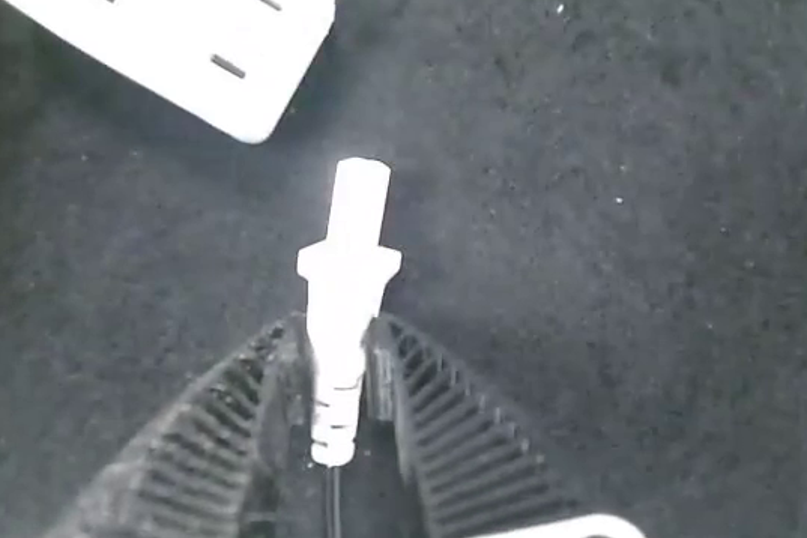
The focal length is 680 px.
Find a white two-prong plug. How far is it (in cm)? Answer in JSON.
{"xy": [352, 242], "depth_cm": 11.3}
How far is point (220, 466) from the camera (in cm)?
8.9
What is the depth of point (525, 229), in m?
0.128
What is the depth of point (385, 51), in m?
0.123
